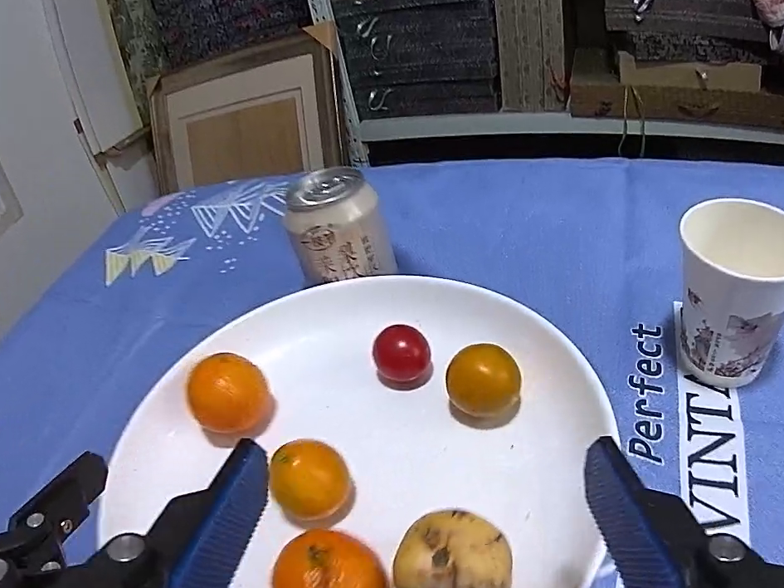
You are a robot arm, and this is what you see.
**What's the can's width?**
5.8 centimetres or so.

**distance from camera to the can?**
I'd say 30.7 centimetres.

